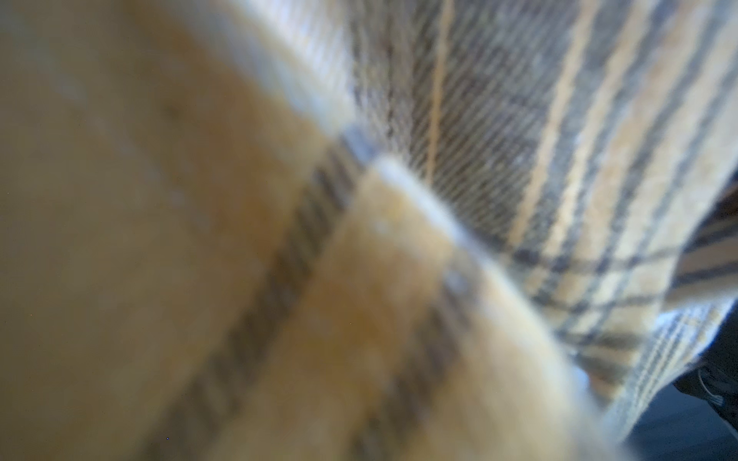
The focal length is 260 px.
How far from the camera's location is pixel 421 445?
80 millimetres

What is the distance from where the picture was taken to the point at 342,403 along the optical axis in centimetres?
8.4

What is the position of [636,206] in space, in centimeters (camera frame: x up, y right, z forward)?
(0.5, 6.2, 5.9)

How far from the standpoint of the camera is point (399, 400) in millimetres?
87

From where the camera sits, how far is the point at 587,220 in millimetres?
62

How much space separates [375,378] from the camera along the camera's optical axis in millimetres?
47

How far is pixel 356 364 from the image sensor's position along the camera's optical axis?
0.047m

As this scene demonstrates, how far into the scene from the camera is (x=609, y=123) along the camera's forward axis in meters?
0.055

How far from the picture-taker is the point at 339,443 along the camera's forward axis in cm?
6.0

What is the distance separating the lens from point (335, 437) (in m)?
0.080

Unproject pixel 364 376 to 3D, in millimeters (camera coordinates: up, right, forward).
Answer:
(-25, -1, 47)

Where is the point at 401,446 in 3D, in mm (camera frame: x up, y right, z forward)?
(-47, 8, 60)
